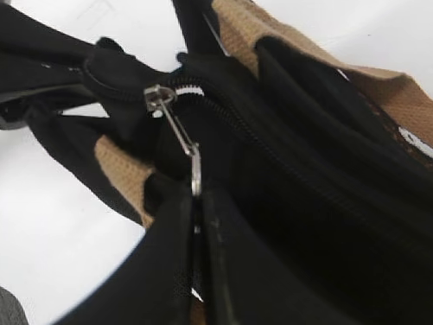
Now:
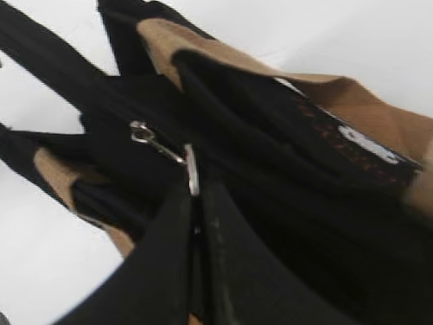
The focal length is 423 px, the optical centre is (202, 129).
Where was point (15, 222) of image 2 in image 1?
[30, 203]
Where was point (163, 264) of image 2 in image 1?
on the gripper
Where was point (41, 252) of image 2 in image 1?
[56, 236]
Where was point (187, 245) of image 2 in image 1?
on the gripper
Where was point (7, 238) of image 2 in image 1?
[20, 219]
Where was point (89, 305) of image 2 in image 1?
on the gripper
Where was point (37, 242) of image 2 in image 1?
[52, 225]
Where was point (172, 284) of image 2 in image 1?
on the gripper
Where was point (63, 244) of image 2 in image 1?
[80, 228]
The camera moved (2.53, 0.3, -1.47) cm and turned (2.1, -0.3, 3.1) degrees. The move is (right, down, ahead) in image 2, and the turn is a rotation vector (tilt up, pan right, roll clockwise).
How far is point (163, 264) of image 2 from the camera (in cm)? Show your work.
Match in image 1: it moves with the camera, so can't triangulate
Depth ≈ 7.9 cm
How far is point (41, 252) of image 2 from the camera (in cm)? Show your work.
Match in image 1: (56, 236)
Lens distortion: small
Without the rotation = (56, 236) rotated by (-2.1, 0.3, -3.1) degrees = (63, 260)
Parallax in x = 63 − 41 = 22 px
Pixels from centre = 63 − 202 = -139 px
Depth = (focal length × move right − pixels from centre × move ahead) ÷ parallax = (423 × 2.53 − (-139) × (-1.47)) ÷ 22 = (1070.19 − 204.33) ÷ 22 = 865.86 ÷ 22 = 39.4 cm
